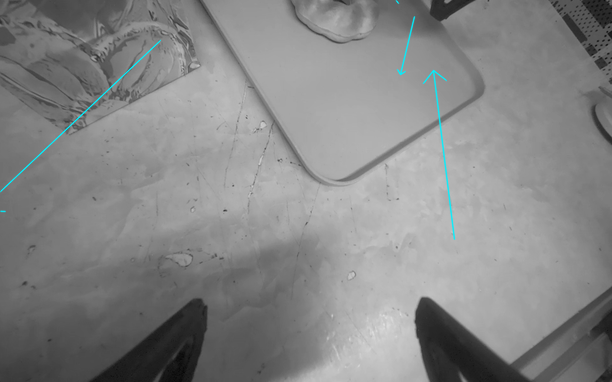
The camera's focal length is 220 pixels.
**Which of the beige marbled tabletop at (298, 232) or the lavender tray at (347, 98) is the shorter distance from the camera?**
The beige marbled tabletop

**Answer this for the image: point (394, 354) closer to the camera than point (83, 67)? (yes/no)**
No

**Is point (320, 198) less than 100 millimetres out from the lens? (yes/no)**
No

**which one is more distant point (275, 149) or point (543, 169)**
Point (543, 169)

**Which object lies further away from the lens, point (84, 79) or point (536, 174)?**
Point (536, 174)

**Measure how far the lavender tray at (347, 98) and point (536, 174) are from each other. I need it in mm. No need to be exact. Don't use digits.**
Two hundred forty-seven millimetres

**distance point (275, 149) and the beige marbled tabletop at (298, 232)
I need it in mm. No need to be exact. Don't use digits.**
Seventy millimetres

